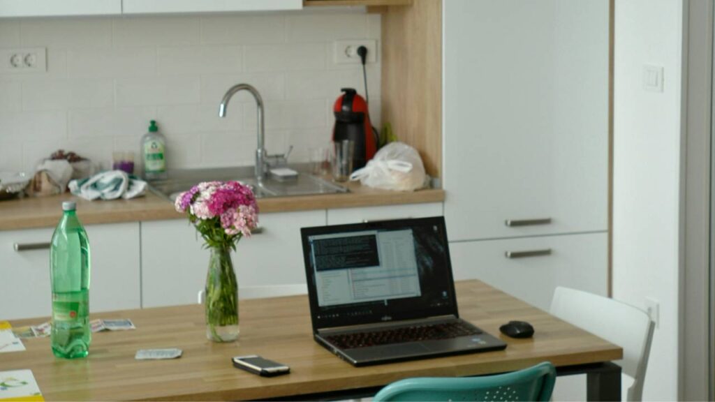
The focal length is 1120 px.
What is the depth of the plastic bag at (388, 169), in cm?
426.6
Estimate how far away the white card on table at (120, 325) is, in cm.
279.5
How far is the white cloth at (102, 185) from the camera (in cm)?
412.9
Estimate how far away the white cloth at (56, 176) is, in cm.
423.4
